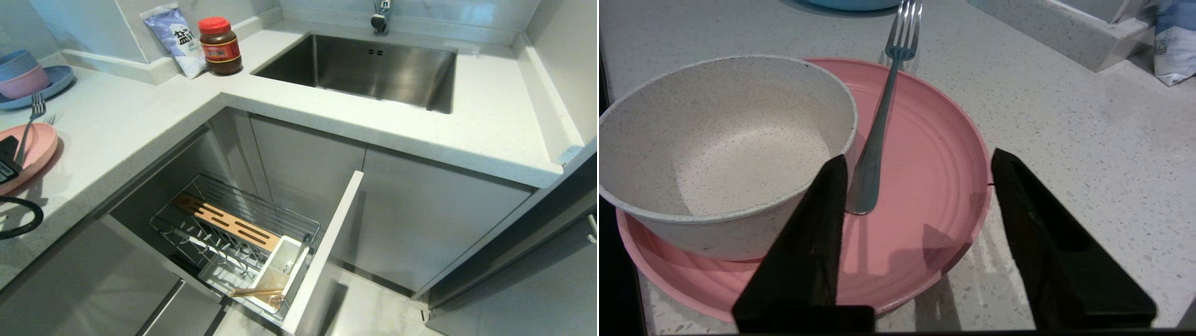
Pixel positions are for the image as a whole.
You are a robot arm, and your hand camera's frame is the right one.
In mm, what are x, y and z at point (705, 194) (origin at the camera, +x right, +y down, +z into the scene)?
(-110, 13, 175)

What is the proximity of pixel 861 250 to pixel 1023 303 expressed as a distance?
0.302ft

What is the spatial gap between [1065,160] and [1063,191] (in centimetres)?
3.4

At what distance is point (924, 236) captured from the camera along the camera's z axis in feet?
0.566

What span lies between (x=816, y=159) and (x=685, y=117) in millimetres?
81

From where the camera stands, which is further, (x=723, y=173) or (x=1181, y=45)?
(x=1181, y=45)

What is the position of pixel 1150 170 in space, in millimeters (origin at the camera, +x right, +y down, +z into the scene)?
(205, 0, 242)

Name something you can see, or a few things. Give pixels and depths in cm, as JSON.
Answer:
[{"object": "cream bowl", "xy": [720, 140], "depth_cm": 19.8}, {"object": "pink plate", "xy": [935, 186], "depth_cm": 19.3}, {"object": "tabletop", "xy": [1089, 153], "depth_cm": 24.8}]

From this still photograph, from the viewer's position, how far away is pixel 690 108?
0.182 metres

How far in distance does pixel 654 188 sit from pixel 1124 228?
0.935ft

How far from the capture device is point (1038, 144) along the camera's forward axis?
0.248 metres

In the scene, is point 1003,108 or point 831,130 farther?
point 1003,108

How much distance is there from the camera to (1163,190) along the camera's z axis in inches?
9.02

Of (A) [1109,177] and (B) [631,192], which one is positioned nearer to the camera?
(B) [631,192]

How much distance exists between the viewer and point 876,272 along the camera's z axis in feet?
0.526

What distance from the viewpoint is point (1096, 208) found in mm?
210

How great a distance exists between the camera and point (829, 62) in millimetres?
233

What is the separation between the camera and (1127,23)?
0.328 m
